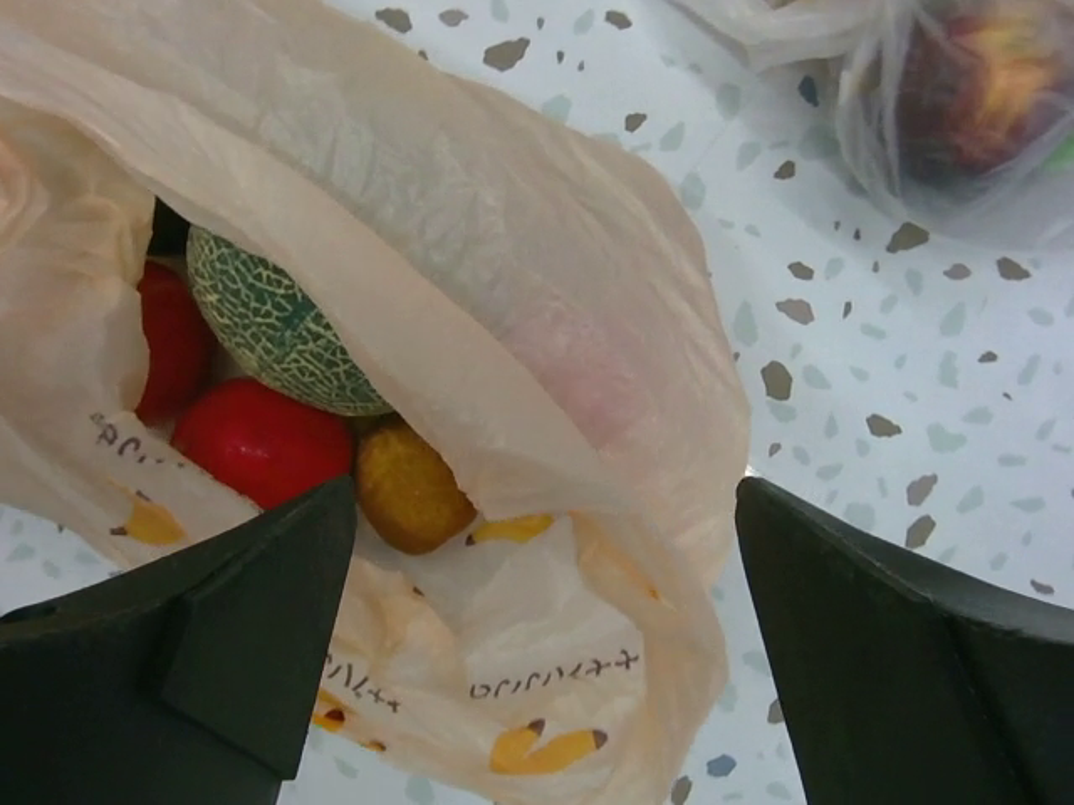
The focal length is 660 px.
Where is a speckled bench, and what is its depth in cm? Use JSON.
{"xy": [873, 369], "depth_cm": 34.5}
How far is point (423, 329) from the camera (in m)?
0.181
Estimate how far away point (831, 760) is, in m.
0.100
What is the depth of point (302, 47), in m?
0.196
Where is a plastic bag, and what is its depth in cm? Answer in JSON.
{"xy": [554, 269], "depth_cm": 20.7}
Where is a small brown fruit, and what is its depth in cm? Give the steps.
Position in the image: (408, 487)
Endpoints: (365, 431), (441, 544)
Apparent size = √((441 - 365)² + (544 - 431)²) = 136 px
True size ≈ 6.2 cm
Distance from the camera = focal length × true size / apparent size = 660 × 6.2 / 136 = 30.1 cm
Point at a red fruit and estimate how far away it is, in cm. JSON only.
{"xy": [252, 440], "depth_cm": 26.6}
